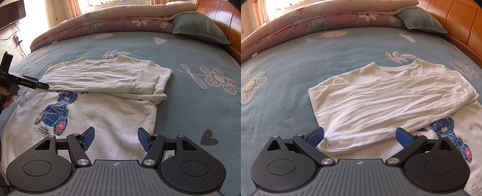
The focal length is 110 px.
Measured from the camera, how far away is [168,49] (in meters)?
0.408

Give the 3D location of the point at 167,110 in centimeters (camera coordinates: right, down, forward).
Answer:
(10.1, 1.3, 20.7)

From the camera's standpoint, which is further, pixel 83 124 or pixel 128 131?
pixel 83 124

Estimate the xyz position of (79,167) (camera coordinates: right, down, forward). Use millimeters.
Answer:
(-20, 35, 51)

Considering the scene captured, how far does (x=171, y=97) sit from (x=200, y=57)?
0.325 meters

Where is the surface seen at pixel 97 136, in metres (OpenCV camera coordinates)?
(-0.032, 0.056, 0.187)

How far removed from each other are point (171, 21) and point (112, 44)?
55.1cm

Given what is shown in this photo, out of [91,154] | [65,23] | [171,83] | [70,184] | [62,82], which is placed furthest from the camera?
[65,23]

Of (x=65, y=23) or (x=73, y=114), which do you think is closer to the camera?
(x=73, y=114)

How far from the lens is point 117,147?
0.169m

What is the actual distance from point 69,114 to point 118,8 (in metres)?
0.860

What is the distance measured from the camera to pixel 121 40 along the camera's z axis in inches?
21.46

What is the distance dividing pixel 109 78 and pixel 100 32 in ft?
2.454

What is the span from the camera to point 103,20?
2.398 feet

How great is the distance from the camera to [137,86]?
228 millimetres

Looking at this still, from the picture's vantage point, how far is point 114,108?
0.222 m

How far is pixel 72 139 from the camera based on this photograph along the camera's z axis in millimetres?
85

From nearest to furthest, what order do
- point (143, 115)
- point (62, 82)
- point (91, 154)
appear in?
point (91, 154), point (143, 115), point (62, 82)

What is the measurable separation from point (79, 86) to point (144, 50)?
1.018 ft

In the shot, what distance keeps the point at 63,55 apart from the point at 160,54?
48.3cm

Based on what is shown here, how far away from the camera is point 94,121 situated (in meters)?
0.209

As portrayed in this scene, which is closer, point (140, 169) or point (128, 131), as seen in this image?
point (140, 169)

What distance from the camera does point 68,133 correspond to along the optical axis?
197 mm
